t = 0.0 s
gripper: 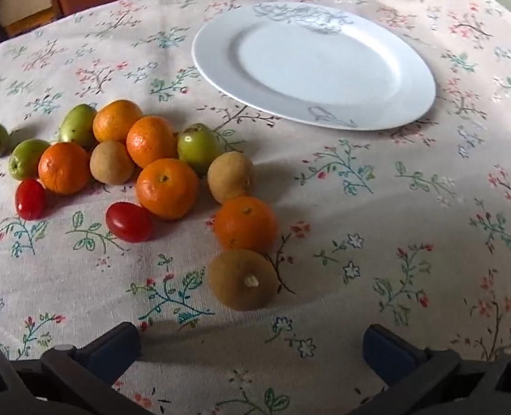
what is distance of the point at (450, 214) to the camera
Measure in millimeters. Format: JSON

{"value_mm": 190}

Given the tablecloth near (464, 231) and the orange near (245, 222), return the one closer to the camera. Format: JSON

{"value": "orange"}

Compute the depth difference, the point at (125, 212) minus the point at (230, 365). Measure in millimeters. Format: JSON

{"value_mm": 26}

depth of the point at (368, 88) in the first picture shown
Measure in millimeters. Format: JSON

{"value_mm": 251}

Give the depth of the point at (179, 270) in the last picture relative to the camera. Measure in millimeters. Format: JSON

{"value_mm": 165}

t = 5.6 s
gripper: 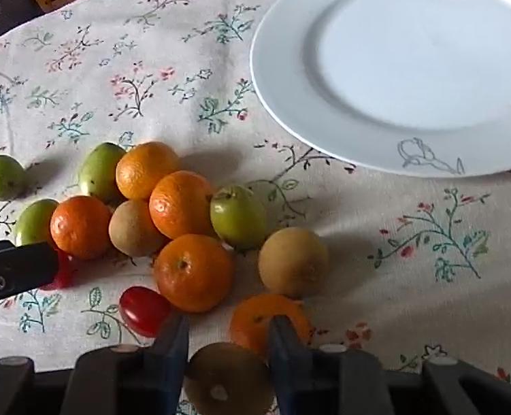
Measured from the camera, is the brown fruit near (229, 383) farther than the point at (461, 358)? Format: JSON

{"value": false}

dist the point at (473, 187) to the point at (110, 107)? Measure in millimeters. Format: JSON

{"value_mm": 230}

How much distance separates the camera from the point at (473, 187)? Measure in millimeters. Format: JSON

{"value_mm": 208}

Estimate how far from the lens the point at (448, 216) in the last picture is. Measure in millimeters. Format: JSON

{"value_mm": 202}

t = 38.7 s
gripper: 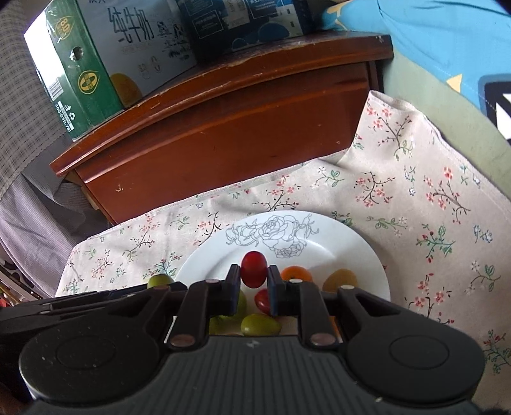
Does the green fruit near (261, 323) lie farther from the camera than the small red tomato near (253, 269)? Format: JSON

{"value": true}

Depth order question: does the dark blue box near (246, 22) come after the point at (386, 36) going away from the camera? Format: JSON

{"value": true}

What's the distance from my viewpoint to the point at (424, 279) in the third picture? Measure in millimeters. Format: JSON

{"value_mm": 162}

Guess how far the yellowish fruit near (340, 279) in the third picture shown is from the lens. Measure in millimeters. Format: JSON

{"value_mm": 168}

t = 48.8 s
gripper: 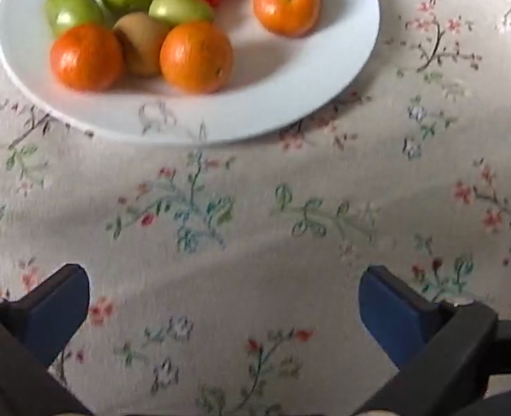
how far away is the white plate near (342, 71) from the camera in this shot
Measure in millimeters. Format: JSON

{"value_mm": 233}

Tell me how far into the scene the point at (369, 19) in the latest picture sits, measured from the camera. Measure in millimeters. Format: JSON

{"value_mm": 250}

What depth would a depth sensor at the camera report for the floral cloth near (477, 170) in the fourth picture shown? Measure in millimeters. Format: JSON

{"value_mm": 225}

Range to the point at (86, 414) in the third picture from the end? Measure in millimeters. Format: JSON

{"value_mm": 70}

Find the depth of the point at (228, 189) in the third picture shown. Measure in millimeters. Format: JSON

{"value_mm": 322}

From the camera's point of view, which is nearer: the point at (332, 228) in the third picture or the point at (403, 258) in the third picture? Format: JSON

{"value": "point at (403, 258) in the third picture"}

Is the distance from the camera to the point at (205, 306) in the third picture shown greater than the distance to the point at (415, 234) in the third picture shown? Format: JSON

{"value": false}

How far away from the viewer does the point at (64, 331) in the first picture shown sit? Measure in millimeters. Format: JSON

{"value_mm": 143}

